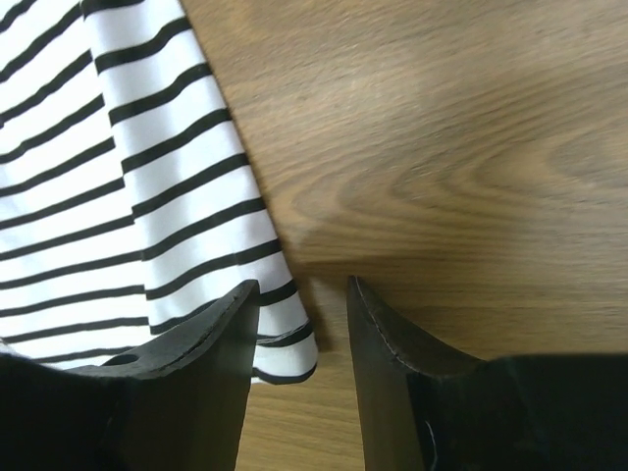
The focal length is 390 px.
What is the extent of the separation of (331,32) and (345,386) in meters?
0.14

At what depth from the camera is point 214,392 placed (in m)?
0.08

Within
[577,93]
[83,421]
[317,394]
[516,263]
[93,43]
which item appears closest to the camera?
[83,421]

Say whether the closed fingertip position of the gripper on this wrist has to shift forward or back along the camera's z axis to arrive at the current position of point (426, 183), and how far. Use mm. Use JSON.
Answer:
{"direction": "back", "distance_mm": 23}

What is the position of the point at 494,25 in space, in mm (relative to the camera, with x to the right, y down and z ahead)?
(48, -58, 104)

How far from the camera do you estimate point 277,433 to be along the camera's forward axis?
206 mm

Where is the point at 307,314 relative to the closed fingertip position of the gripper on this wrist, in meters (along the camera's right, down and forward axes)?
(0.002, 0.014, 0.020)

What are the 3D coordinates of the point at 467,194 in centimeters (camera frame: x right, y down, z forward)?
(4.8, -1.4, 12.1)

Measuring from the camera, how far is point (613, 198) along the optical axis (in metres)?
0.10

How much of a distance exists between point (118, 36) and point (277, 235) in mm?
97

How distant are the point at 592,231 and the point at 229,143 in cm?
12.5

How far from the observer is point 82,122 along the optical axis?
17.7cm

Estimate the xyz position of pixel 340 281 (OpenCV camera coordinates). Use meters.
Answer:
(0.010, 0.017, 0.155)

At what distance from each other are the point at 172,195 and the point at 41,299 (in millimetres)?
154

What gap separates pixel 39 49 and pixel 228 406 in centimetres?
18.3

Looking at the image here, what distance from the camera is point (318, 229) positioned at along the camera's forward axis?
151 millimetres

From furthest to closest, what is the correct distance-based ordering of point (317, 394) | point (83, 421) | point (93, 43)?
1. point (317, 394)
2. point (93, 43)
3. point (83, 421)

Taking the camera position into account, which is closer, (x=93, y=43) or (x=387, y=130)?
(x=387, y=130)

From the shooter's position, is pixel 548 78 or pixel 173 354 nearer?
pixel 173 354

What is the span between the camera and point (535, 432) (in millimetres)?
30

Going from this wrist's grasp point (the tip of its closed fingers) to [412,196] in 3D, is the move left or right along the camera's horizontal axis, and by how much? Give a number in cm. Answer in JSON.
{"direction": "right", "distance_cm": 3.8}

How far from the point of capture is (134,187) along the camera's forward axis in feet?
0.53

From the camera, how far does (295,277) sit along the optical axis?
0.540ft

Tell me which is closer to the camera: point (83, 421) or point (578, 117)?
point (83, 421)

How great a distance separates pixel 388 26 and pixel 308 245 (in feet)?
0.27

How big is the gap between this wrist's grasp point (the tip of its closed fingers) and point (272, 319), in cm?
1.9

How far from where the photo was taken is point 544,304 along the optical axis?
12.1 centimetres
